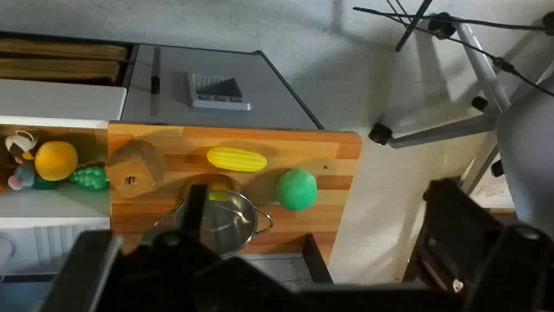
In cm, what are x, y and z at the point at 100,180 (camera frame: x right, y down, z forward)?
(-29.1, 4.1, 65.0)

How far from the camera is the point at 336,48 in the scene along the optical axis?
1.279 m

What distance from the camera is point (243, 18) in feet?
3.806

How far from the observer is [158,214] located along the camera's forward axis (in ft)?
2.074

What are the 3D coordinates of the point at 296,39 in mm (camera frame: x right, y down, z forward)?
(59, -357, 1230)

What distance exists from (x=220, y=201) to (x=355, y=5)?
87.9cm

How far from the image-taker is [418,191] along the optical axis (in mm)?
1646

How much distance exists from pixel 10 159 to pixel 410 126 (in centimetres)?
126.1

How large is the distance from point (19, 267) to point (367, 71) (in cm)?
110.7

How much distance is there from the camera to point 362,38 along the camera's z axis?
128.1 centimetres

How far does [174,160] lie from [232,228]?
13.6 centimetres

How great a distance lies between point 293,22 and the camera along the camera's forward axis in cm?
120.3

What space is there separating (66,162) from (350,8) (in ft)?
3.084

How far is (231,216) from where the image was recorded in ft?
1.982

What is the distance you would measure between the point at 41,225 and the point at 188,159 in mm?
248

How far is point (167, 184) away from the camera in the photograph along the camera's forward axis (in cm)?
61.3

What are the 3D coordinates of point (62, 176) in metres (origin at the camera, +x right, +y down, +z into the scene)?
(-0.342, 0.033, 0.622)

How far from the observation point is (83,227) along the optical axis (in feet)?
2.030
